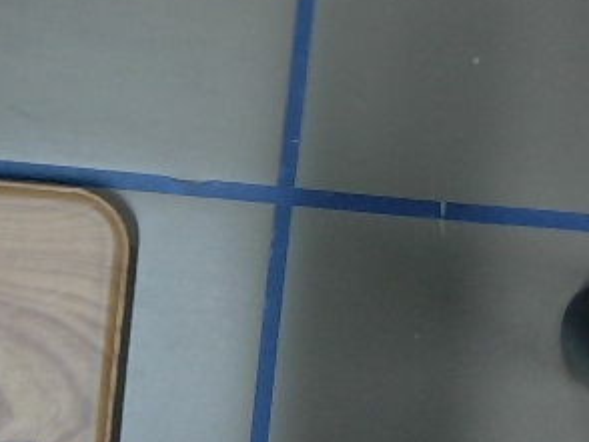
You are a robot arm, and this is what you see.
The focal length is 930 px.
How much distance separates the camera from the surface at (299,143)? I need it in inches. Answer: 20.1
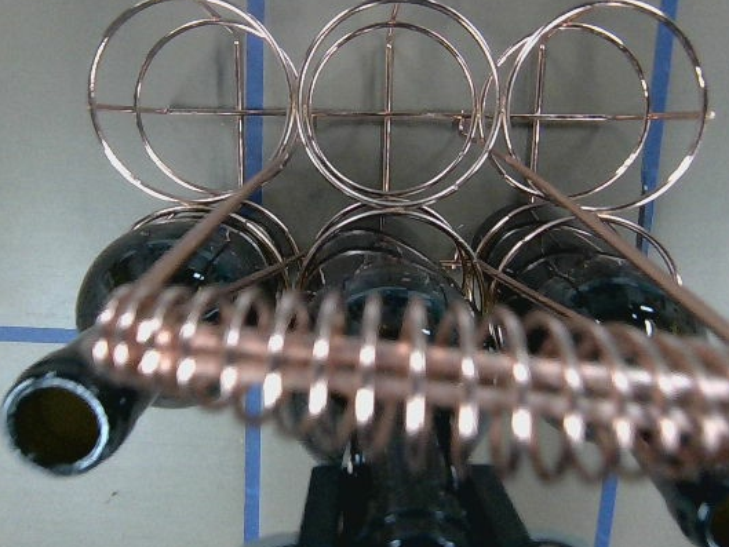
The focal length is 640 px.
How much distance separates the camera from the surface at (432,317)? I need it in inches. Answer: 7.8
